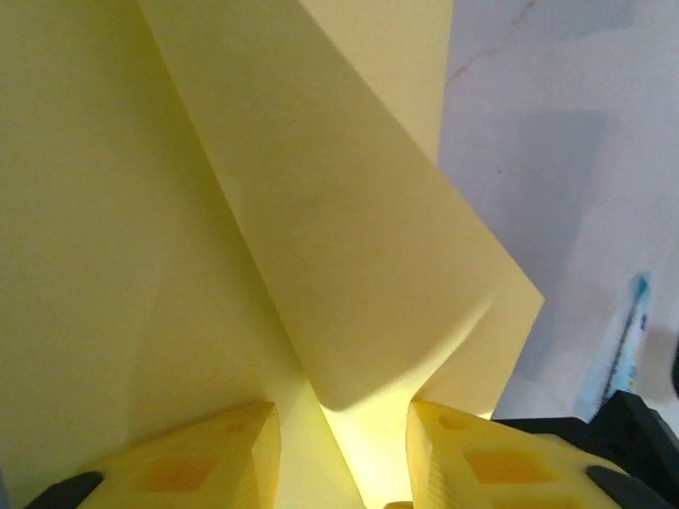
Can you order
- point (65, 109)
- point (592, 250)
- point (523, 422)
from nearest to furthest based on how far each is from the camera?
point (65, 109) < point (523, 422) < point (592, 250)

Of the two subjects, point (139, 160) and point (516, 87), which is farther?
point (516, 87)

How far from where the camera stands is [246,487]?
0.07 m

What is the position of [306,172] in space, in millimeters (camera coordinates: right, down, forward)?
(-6, -15, 83)

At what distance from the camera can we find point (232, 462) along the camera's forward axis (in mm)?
66

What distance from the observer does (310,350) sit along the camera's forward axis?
0.315 ft

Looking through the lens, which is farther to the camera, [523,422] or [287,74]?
[523,422]

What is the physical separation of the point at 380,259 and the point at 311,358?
26 mm

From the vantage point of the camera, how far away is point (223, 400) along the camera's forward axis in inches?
3.28

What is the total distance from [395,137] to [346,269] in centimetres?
3.0

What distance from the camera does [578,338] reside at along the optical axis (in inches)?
11.19

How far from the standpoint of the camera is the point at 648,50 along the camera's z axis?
0.800 feet

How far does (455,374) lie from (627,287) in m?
0.34

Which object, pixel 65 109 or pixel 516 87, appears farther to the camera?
pixel 516 87

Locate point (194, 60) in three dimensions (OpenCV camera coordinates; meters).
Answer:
(-0.021, -0.029, 0.065)

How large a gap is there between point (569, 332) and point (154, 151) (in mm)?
266

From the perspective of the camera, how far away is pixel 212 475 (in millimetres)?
62

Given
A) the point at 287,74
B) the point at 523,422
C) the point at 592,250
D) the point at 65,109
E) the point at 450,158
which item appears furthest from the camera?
the point at 592,250

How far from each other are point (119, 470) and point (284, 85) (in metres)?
0.07

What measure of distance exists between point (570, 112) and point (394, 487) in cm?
15.8

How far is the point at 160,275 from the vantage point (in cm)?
6.9

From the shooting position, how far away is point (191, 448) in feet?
0.23

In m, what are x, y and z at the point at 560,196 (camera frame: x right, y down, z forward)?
(0.097, -0.026, 0.196)
